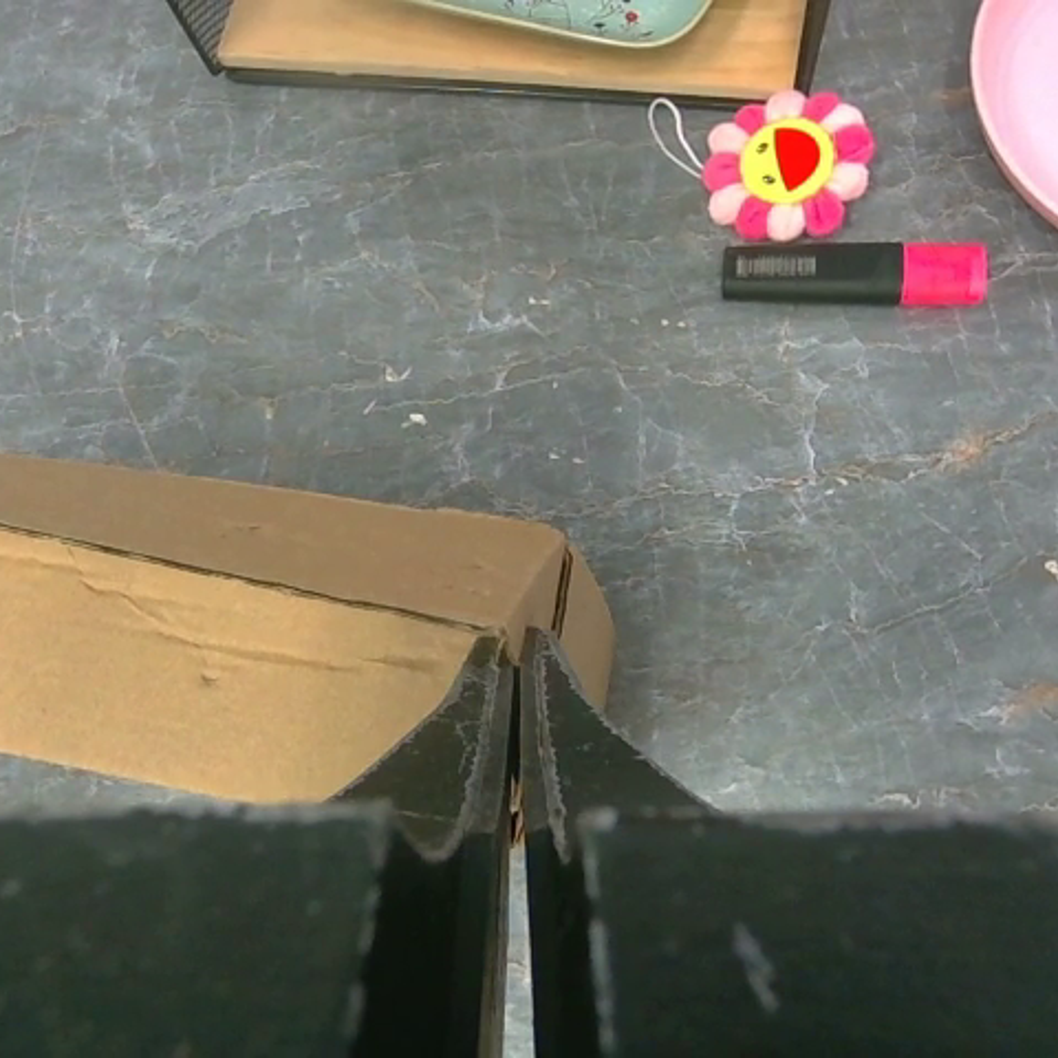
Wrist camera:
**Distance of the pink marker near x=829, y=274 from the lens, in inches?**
~14.1 in

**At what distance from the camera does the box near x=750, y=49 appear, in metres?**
~0.388 m

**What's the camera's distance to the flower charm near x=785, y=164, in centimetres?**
~36.8 cm

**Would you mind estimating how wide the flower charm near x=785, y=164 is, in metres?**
~0.068 m

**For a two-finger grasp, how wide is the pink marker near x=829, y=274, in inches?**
~1.0 in

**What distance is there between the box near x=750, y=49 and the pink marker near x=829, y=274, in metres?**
~0.118 m

